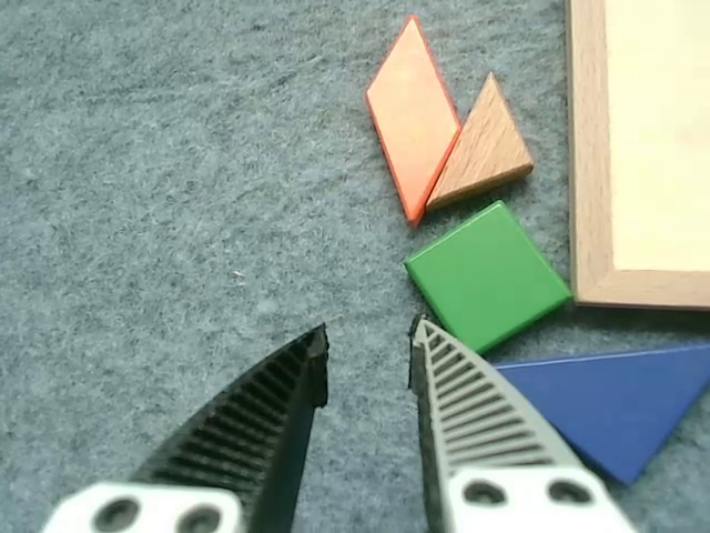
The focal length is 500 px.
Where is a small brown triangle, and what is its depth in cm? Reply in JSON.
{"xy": [483, 150], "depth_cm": 15.4}
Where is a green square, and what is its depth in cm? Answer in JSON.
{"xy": [488, 277], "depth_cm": 14.6}
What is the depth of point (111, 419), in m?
0.172
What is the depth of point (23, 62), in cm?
21.9
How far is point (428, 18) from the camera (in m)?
0.180
